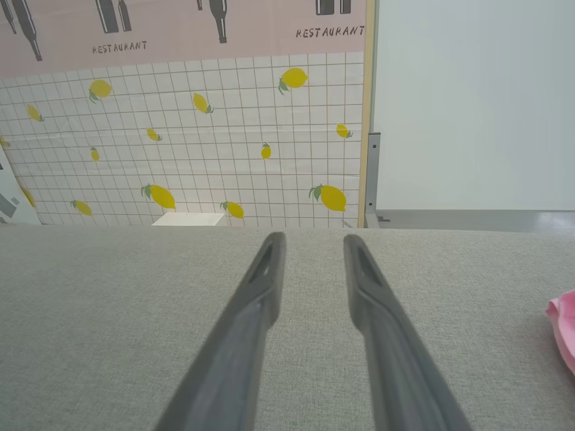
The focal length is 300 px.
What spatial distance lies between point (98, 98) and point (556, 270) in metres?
1.148

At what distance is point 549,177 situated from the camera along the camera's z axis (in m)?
0.917

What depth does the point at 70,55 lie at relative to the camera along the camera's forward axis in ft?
2.860

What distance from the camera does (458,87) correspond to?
85.2 cm

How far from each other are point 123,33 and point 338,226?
2.731 feet

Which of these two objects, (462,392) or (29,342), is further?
(29,342)

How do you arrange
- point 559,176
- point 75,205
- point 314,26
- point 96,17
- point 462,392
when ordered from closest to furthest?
point 462,392 < point 314,26 < point 96,17 < point 559,176 < point 75,205

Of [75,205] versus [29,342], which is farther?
[75,205]

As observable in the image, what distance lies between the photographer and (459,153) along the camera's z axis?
3.078 feet

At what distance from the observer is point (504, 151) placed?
909 mm

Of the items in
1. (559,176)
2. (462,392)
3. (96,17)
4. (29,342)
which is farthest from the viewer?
(559,176)

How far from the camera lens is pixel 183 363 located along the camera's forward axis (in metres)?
0.245

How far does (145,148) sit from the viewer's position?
38.12 inches

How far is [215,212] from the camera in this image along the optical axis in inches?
40.61

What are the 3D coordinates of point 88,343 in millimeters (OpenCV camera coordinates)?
(-177, 115, 270)

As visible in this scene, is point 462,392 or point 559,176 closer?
point 462,392

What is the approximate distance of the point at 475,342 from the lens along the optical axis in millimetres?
237

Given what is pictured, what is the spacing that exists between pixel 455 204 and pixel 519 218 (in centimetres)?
23.5

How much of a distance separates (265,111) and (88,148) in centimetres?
62.2

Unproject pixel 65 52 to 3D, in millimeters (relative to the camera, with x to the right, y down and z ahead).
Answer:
(-647, -475, 871)

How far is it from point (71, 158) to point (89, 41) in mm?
397

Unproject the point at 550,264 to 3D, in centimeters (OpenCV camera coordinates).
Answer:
(31.0, 5.9, 32.7)

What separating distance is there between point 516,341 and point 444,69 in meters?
0.852
